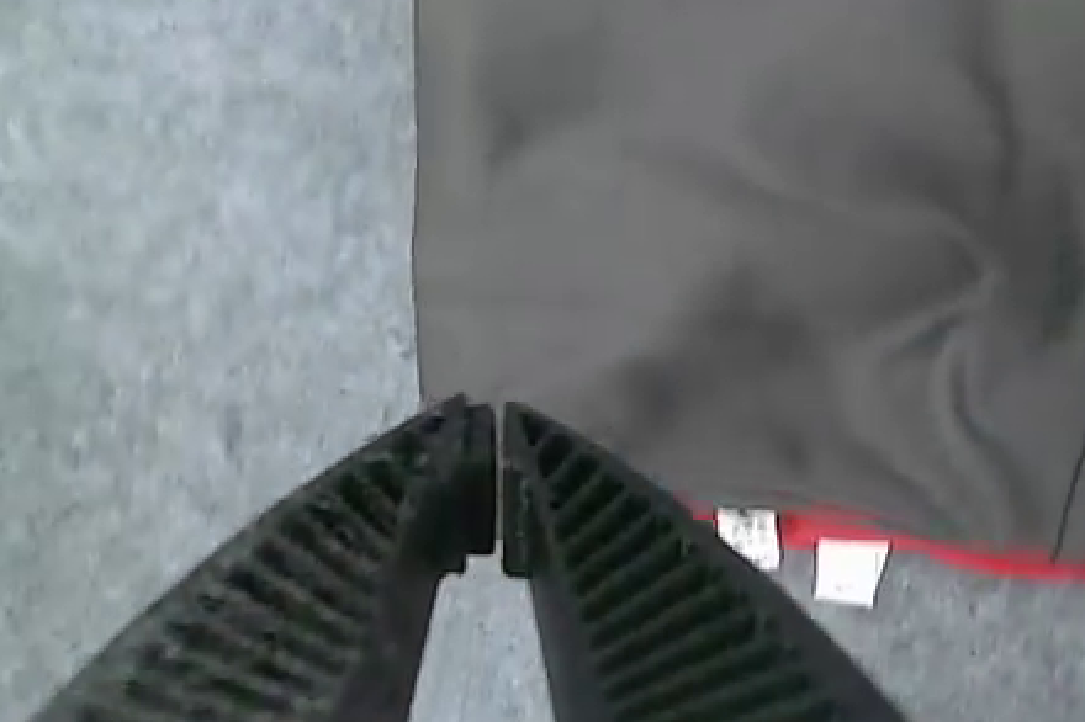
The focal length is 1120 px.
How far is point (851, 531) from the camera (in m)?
0.250
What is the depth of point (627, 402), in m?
0.232
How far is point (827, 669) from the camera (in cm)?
9.0
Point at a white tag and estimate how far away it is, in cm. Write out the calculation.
Pixel: (851, 565)
Opposite edges: (817, 568), (881, 574)
Span in pixels = √((881 − 817)² + (574 − 568)²) = 64 px
Physical span ≈ 1.4 cm
Distance = focal length × physical span / span in pixels = 1120 × 1.4 / 64 = 24.5 cm
